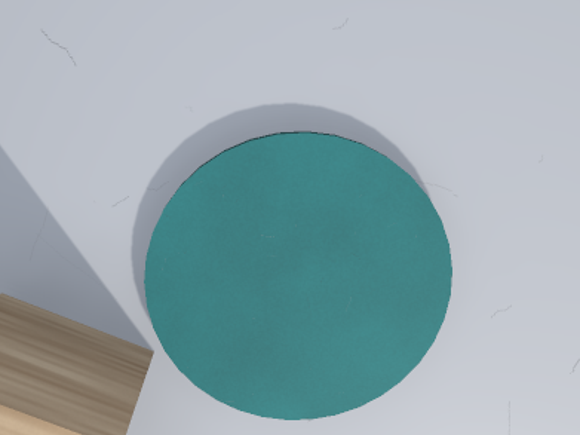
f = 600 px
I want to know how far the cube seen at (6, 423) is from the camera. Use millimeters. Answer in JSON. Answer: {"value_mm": 131}
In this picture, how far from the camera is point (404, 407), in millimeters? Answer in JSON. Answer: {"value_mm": 192}
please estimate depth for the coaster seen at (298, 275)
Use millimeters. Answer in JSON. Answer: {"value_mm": 175}
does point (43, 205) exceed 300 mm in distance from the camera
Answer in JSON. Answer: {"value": false}
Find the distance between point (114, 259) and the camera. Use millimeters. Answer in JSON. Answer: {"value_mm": 175}
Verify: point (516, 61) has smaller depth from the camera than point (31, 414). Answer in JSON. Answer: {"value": false}
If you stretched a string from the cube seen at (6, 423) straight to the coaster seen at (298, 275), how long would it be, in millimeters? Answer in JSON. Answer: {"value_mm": 87}
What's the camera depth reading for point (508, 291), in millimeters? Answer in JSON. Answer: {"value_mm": 184}
